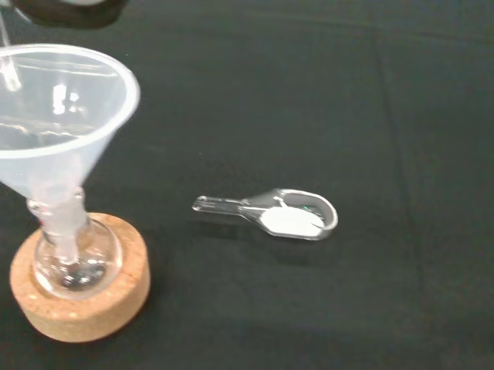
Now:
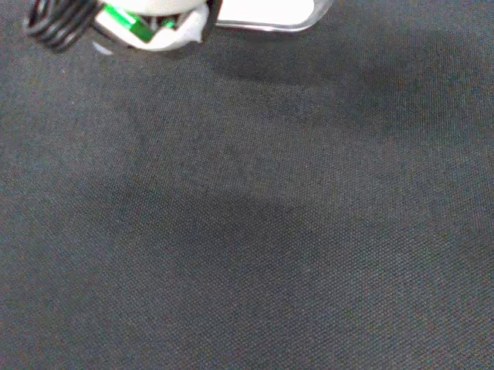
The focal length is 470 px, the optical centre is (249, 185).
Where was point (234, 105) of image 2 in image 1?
[289, 277]
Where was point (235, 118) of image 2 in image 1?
[291, 284]
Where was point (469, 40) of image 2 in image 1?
[396, 242]
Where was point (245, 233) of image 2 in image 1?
[306, 344]
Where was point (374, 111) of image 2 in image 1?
[356, 280]
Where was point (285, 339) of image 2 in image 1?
out of view
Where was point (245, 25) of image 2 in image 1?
[289, 235]
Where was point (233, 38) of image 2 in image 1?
[282, 240]
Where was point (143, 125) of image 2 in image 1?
[246, 289]
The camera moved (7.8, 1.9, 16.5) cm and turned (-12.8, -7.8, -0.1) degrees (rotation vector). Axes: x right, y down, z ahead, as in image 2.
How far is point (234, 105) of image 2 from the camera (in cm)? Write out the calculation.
In image 1: (289, 277)
Lens distortion: small
Corrected for the turn = (289, 277) rotated by (12.8, 7.8, 0.1) degrees = (353, 172)
Shift in x = 353 - 234 = 119 px
Pixels from centre = 353 - 249 = 104 px
Depth = (focal length * move right - pixels from centre * move ahead) / shift = (470 * 7.8 - 104 * 16.5) / 119 = (3666 - 1716) / 119 = 1950 / 119 = 16.4 cm
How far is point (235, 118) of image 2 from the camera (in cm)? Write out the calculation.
In image 1: (291, 284)
Lens distortion: small
Corrected for the turn = (291, 284) rotated by (12.8, 7.8, 0.1) degrees = (355, 179)
Shift in x = 355 - 235 = 120 px
Pixels from centre = 355 - 249 = 106 px
Depth = (focal length * move right - pixels from centre * move ahead) / shift = (470 * 7.8 - 106 * 16.5) / 120 = (3666 - 1749) / 120 = 1917 / 120 = 16.0 cm
